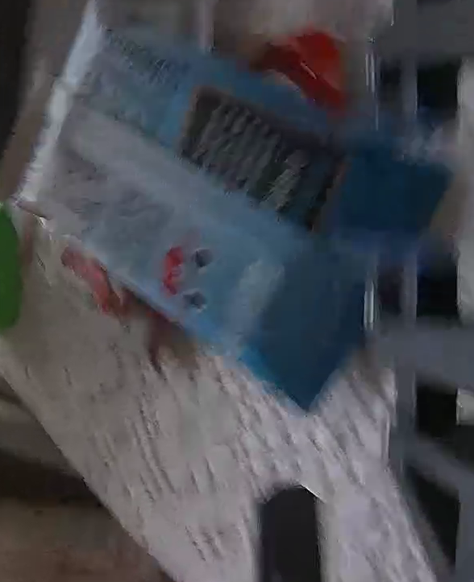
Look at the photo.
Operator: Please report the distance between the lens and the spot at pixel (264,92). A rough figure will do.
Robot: 14 cm
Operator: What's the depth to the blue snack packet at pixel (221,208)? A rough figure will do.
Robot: 15 cm
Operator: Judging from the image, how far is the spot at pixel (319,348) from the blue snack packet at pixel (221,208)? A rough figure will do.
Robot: 5 cm
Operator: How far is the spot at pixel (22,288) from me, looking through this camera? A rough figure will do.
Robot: 35 cm
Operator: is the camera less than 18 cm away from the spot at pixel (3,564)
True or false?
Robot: false
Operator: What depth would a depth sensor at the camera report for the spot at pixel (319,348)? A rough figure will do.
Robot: 17 cm
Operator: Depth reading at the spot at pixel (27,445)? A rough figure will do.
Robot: 37 cm
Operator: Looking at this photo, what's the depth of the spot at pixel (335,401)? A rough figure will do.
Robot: 20 cm
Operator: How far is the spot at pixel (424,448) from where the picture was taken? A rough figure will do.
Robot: 8 cm
